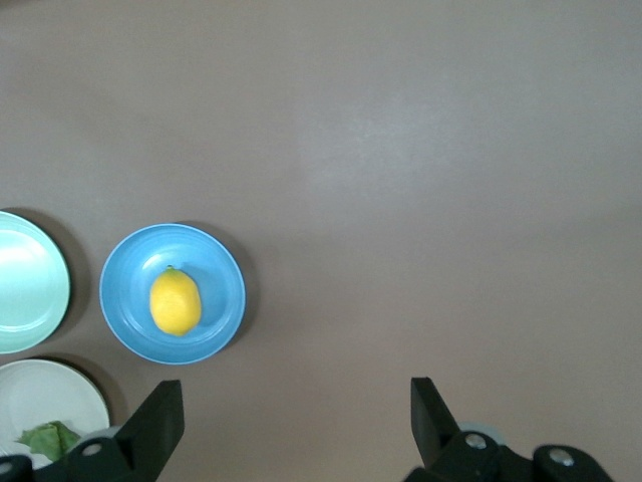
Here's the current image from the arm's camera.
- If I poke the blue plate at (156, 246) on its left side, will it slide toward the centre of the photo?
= yes
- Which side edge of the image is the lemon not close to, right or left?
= right
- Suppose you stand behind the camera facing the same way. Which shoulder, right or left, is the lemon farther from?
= right
